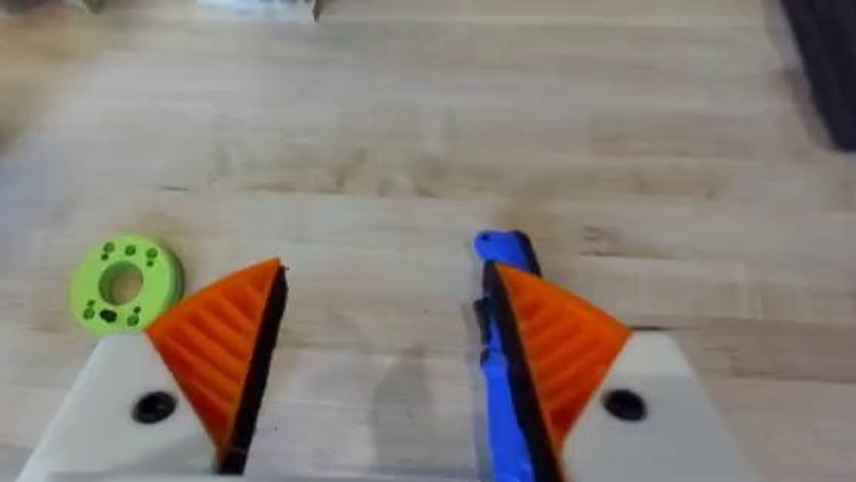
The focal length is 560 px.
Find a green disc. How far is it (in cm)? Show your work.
Position in the image: (128, 253)
Edges: (77, 320), (167, 249)
Size in pixels = sqrt((167 - 77)^2 + (320 - 249)^2) = 115 px
True size ≈ 9.1 cm
Depth = focal length * true size / size in pixels = 560 * 9.1 / 115 = 44.3 cm
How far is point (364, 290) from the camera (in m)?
0.465
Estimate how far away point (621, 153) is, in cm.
48.4
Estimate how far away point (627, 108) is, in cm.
49.7
